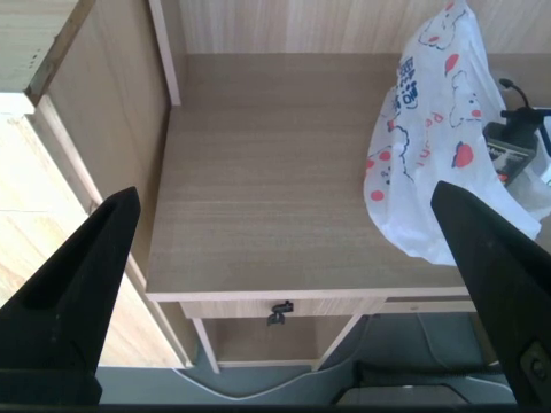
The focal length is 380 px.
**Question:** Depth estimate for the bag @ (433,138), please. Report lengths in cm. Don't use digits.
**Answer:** Forty-seven centimetres

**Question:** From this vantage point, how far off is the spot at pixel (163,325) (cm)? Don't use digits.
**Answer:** Seventy centimetres

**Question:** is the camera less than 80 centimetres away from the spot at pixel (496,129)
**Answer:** Yes

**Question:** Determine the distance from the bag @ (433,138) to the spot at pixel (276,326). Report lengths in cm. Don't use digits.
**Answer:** Seventy-three centimetres

